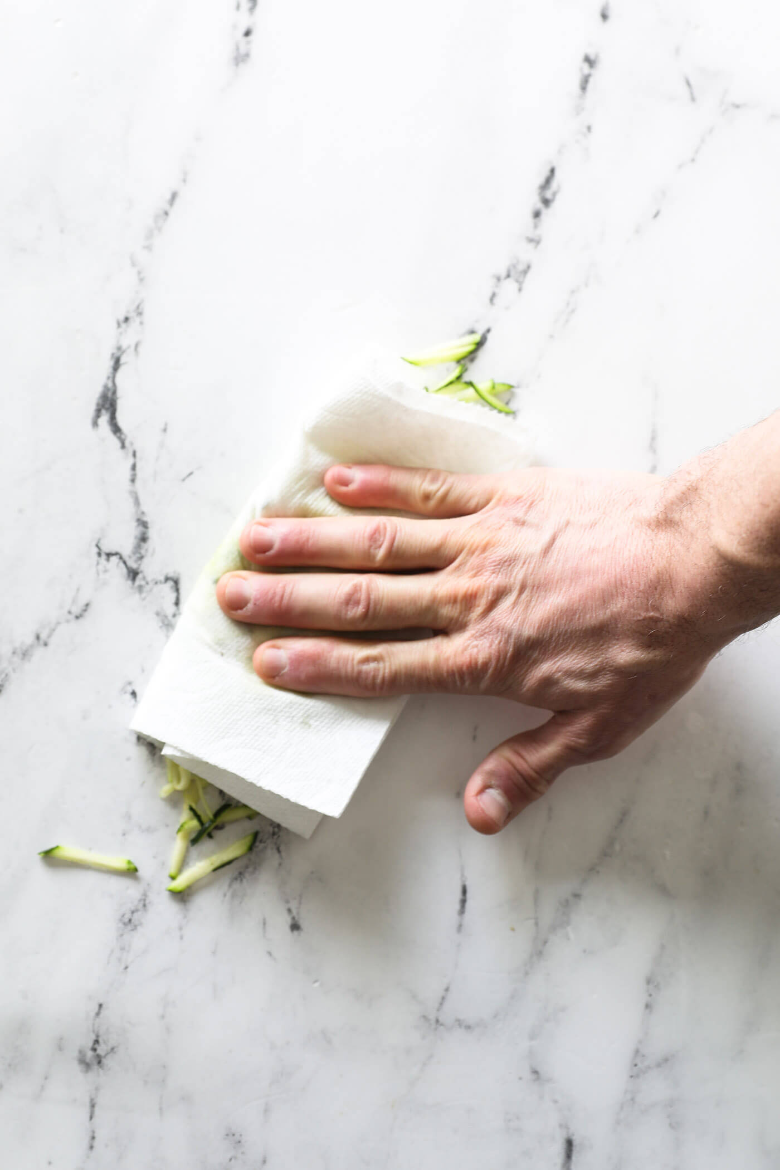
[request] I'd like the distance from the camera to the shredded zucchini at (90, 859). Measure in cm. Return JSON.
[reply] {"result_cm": 40.3}
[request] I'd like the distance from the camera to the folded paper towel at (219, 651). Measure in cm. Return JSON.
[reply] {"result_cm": 38.1}
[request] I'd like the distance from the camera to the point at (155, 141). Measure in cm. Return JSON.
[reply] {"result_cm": 39.7}
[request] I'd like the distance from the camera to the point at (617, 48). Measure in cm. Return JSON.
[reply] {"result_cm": 39.9}
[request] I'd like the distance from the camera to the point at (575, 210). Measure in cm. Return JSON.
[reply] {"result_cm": 40.2}
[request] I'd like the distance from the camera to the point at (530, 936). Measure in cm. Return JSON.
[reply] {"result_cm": 41.1}
